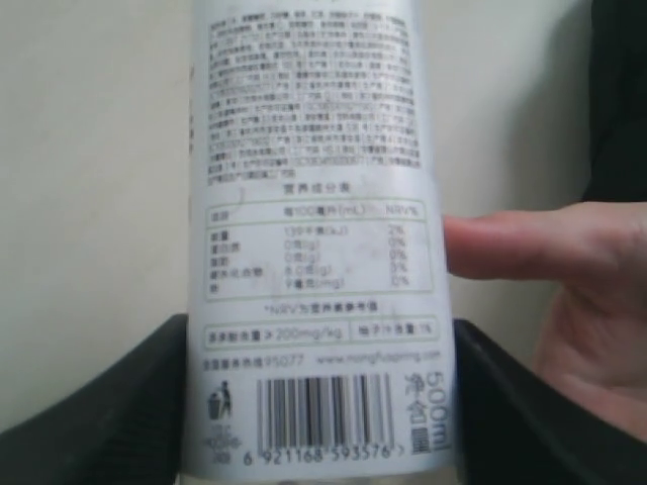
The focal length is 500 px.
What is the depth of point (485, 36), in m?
0.321
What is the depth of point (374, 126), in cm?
11.1
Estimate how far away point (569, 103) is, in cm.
30.6
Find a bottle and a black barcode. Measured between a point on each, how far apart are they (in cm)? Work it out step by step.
Bottle: pixel (321, 368), depth ~ 9.7 cm
Black barcode: pixel (325, 413), depth ~ 9.5 cm
Gap in the image plane ~ 0.8 cm
Depth gap = 9.7 - 9.5 = 0.2 cm
Distance = sqrt(gap in the image plane**2 + depth gap**2) = sqrt(0.8**2 + 0.2**2) = 0.8 cm
